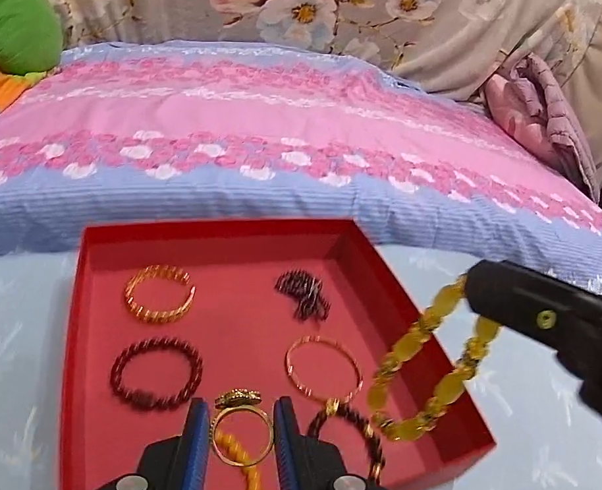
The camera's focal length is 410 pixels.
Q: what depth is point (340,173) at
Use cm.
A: 48.9 centimeters
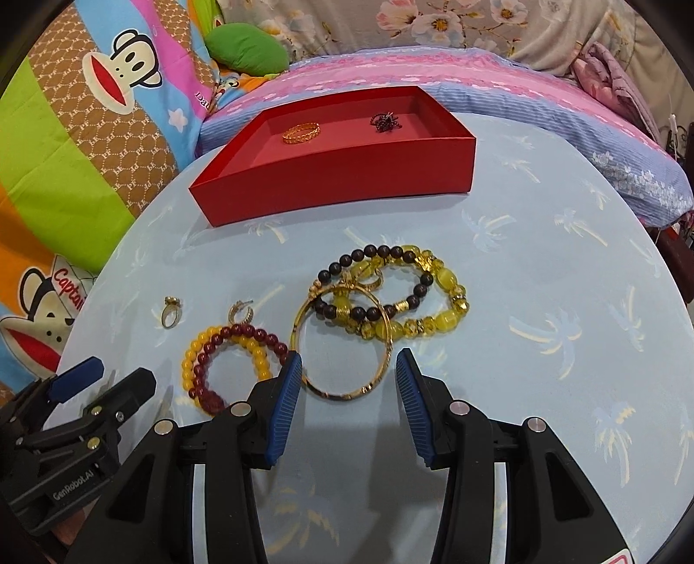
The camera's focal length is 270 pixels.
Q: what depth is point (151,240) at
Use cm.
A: 25.5 centimeters
